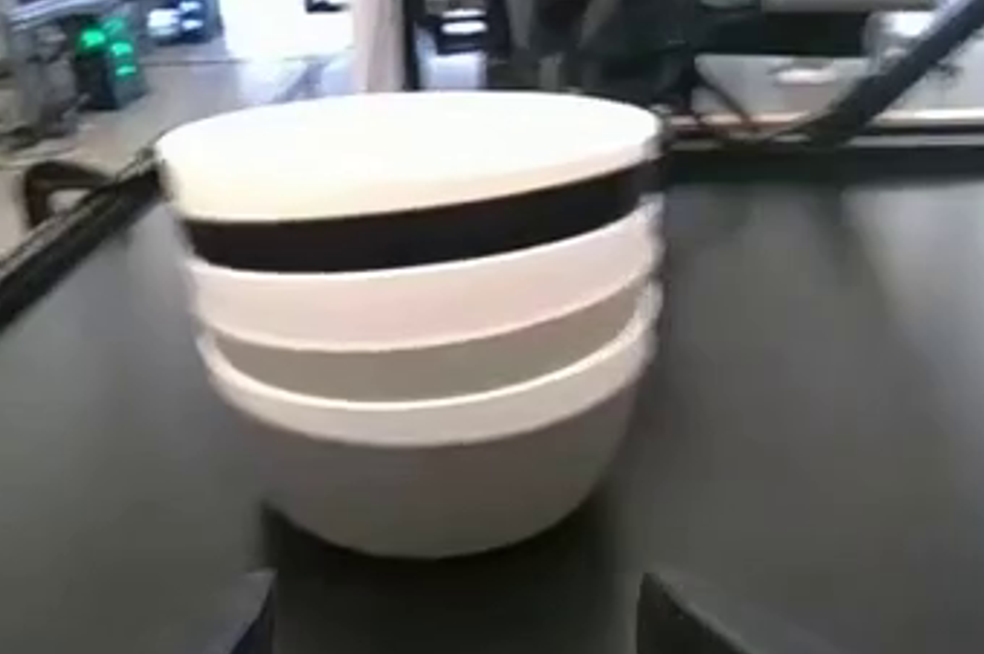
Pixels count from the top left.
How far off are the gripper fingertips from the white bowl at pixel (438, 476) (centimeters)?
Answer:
17.8 centimeters
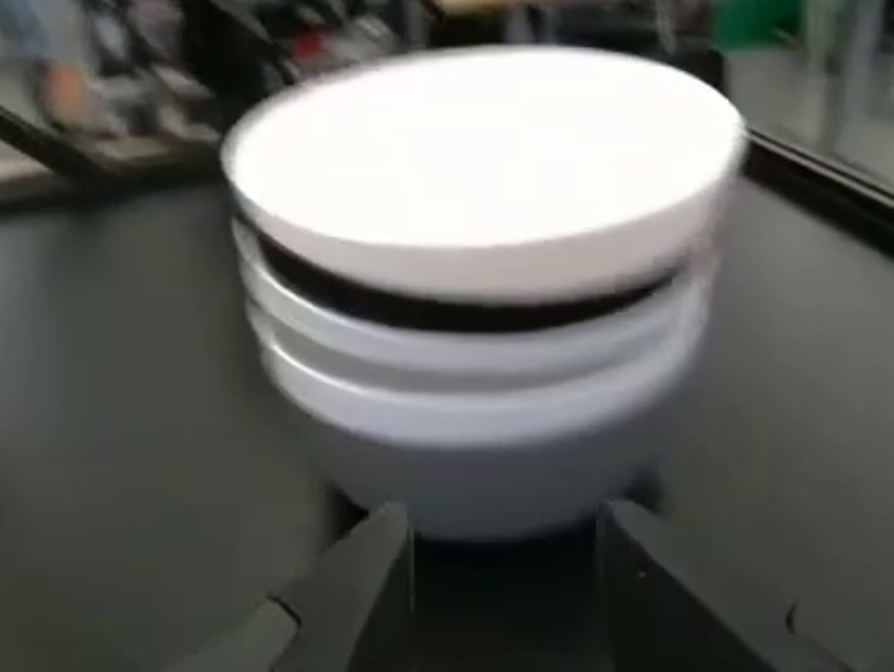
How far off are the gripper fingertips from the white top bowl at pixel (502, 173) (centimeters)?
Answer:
13.6 centimeters
